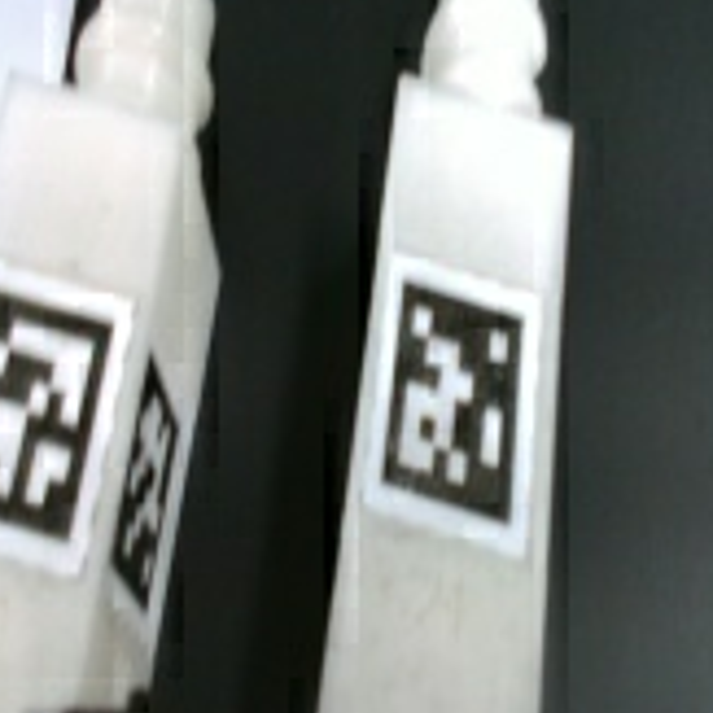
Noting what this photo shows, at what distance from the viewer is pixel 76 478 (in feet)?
0.339

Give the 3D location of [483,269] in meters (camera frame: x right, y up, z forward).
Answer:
(0.021, 0.008, 0.112)

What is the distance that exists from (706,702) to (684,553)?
0.016 meters

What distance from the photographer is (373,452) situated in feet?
0.339

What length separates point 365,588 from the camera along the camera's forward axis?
0.321 feet

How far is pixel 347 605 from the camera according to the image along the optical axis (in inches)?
3.83

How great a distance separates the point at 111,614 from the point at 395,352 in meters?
0.048

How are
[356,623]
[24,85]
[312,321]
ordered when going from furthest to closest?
[312,321]
[24,85]
[356,623]

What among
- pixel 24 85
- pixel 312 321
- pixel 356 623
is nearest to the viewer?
pixel 356 623

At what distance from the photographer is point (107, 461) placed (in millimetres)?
104

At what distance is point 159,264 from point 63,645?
0.035 meters

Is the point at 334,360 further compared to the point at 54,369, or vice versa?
the point at 334,360

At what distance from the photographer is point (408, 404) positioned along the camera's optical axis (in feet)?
0.346

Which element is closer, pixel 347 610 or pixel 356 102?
pixel 347 610

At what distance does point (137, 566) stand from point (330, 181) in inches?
2.40

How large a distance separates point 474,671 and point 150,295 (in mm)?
59

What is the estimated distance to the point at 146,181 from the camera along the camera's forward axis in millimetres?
115

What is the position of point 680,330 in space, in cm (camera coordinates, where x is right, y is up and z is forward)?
(6.8, 0.3, 14.1)

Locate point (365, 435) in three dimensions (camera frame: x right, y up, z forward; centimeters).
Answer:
(0.1, -0.7, 10.4)

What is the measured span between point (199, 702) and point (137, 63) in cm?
6.5

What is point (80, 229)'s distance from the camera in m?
0.113

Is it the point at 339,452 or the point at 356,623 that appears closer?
the point at 356,623

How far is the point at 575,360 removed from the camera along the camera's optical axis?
139 mm
